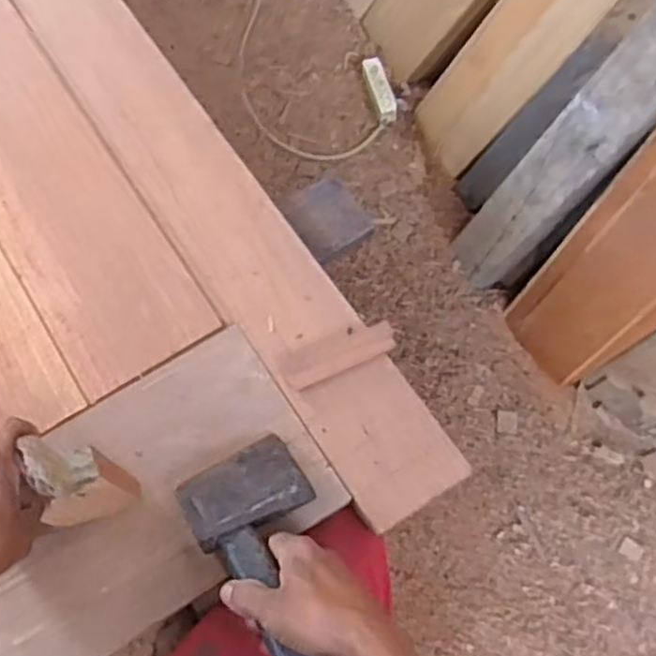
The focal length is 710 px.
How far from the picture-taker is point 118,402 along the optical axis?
674 millimetres

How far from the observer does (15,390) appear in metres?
0.67

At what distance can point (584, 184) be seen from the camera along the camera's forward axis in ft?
4.09

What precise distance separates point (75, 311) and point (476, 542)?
0.97m

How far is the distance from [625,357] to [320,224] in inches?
32.39

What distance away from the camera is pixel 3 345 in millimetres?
683

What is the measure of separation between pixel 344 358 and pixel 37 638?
375 millimetres

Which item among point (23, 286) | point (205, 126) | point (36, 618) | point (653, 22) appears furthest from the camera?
point (653, 22)

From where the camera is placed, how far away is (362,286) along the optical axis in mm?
1533

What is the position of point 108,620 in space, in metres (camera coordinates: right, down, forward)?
(-0.193, 0.255, 0.596)

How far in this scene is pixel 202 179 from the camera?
2.526ft

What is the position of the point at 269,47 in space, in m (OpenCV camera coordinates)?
(-0.149, -0.666, 1.698)

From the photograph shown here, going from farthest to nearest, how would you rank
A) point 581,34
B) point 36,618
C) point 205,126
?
1. point 581,34
2. point 205,126
3. point 36,618

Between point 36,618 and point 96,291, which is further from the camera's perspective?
point 96,291

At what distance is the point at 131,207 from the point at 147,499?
0.32m

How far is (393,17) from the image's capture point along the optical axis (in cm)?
167.2

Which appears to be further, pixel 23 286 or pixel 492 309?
pixel 492 309

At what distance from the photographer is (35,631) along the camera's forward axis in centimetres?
59.1

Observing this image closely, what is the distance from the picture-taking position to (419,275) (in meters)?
1.57

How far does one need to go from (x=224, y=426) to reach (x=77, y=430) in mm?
142

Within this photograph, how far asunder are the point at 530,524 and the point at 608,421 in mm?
265

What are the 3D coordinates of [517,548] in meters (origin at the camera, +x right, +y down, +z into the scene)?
(0.343, 0.416, 1.414)
